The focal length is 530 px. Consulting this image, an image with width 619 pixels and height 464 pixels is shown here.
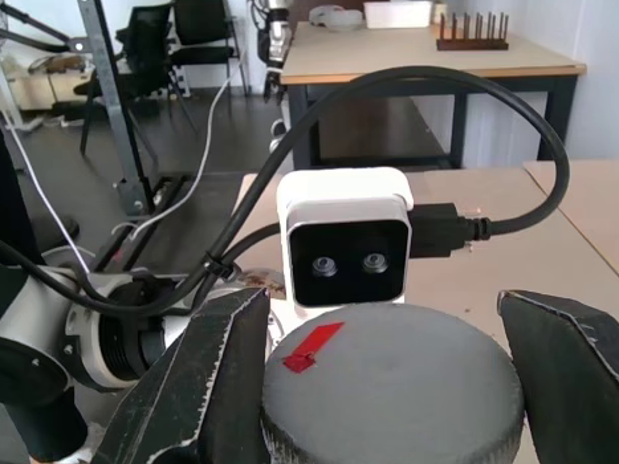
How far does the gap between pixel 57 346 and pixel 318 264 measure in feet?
0.629

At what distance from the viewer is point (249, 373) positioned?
8.6cm

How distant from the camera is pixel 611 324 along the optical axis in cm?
7.4

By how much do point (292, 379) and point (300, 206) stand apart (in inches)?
3.17

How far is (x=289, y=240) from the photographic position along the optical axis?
0.167 m

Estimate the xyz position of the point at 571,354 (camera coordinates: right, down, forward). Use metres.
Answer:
(0.039, 0.018, 0.074)

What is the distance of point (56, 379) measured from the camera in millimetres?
298

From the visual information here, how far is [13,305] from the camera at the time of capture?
28.7 cm

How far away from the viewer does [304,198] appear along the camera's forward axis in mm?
167

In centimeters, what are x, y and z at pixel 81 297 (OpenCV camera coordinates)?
(-12.2, 3.6, 28.6)

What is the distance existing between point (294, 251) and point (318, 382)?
8.1 centimetres

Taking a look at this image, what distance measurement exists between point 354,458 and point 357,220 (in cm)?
9.7

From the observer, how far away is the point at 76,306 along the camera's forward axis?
0.295 meters

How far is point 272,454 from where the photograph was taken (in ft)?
0.281

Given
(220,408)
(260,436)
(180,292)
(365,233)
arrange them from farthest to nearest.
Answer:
(180,292) > (365,233) > (260,436) > (220,408)

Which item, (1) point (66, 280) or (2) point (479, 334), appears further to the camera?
(1) point (66, 280)

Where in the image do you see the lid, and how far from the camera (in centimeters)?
(390,399), 8.5 centimeters

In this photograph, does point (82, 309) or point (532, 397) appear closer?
point (532, 397)
